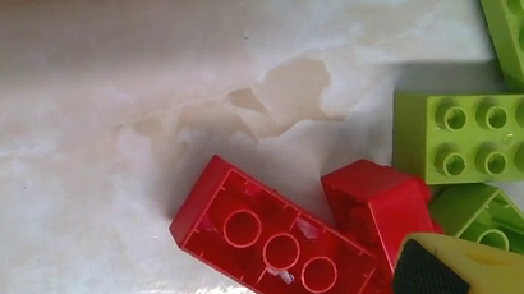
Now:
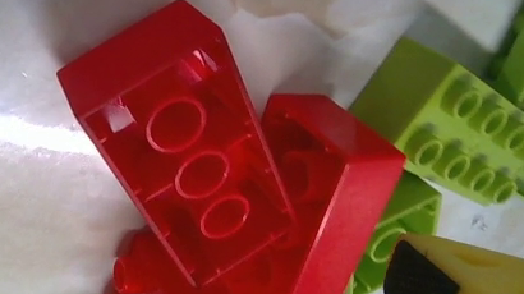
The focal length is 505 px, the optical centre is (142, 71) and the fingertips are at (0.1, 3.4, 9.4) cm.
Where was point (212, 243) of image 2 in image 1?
out of view
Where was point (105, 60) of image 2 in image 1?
[188, 209]
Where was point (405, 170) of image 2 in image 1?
[446, 184]
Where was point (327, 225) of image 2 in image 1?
[387, 252]
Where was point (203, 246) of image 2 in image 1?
out of view
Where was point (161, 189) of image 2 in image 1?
[262, 273]
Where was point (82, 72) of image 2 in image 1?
[178, 221]
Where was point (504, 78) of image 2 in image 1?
[507, 75]
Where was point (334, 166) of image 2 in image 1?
[364, 209]
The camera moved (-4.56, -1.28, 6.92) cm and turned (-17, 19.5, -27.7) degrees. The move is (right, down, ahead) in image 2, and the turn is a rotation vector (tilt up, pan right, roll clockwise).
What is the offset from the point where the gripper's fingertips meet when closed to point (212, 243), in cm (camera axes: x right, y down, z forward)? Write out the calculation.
In image 1: out of view, so can't triangulate
Depth ~ 12.6 cm
Right of the camera = (x - centre x) * depth / focal length = (212 - 142) * 12.6 / 505 = 1.7 cm
Down from the camera = (y - centre y) * depth / focal length = (243 - 71) * 12.6 / 505 = 4.3 cm
Offset = (right, down, depth) - fingertips = (1.7, 4.3, 12.6) - (0.1, 3.4, 9.4) = (1.6, 0.9, 3.2) cm
Between the fingers? no
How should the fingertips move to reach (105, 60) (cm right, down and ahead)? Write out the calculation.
In image 1: (188, 209)
Lens distortion: small
With the camera's turn undone = (188, 209) rotated by (17, -19.5, 27.7) degrees = (-15, 26)
Shift in x = -15 - 105 = -120 px
Pixels from centre = -15 - 142 = -157 px
Depth = (focal length * move right - pixels from centre * move ahead) / shift = (505 * (-4.56) - (-157) * 6.92) / (-120) = (-2302.8 - (-1086.44)) / (-120) = -1216.36 / (-120) = 10.1 cm
Right of the camera = (x - centre x) * depth / focal length = (105 - 142) * 10.1 / 505 = -0.7 cm
Down from the camera = (y - centre y) * depth / focal length = (60 - 71) * 10.1 / 505 = -0.2 cm
Offset = (right, down, depth) - fingertips = (-0.7, -0.2, 10.1) - (0.1, 3.4, 9.4) = (-0.8, -3.6, 0.7) cm
Between the fingers? no
